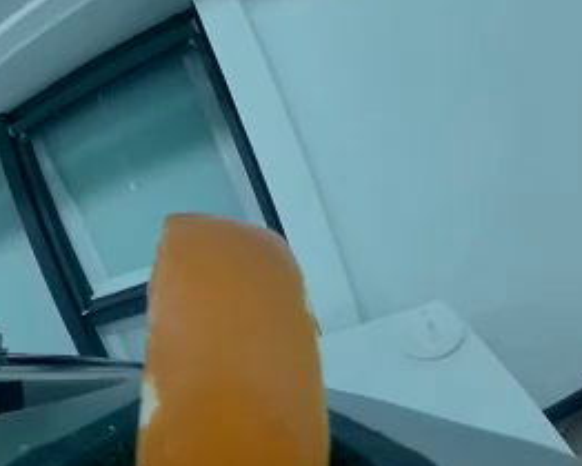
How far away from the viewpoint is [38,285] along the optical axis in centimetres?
118.1

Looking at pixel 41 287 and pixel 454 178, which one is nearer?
pixel 454 178

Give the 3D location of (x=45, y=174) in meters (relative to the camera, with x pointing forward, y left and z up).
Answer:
(1.083, 0.955, 0.233)

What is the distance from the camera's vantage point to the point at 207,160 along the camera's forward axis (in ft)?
3.610

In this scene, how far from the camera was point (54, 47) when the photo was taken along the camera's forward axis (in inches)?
30.95

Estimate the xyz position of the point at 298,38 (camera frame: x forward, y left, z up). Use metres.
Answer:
(0.762, -0.032, 0.476)

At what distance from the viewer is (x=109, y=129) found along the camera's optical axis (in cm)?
106.7

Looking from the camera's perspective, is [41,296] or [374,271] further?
[41,296]

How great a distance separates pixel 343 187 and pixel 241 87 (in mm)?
346

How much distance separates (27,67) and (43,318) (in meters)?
1.057

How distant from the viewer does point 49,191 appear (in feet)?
3.585

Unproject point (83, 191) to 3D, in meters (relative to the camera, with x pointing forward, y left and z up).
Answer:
(1.116, 0.788, 0.158)

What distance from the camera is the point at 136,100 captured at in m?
1.047

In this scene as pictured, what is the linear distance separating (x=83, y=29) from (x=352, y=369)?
1149 millimetres

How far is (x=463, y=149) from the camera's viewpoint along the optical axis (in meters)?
0.814

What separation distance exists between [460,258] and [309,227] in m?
0.414

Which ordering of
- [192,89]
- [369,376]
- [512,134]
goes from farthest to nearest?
[192,89]
[512,134]
[369,376]

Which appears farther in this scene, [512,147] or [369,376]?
[512,147]

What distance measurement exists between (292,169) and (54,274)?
3.257 ft

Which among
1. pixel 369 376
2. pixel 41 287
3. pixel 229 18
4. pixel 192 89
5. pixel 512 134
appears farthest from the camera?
pixel 41 287

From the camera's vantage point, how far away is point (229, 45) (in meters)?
0.724

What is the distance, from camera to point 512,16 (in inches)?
29.33

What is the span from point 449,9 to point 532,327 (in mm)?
892
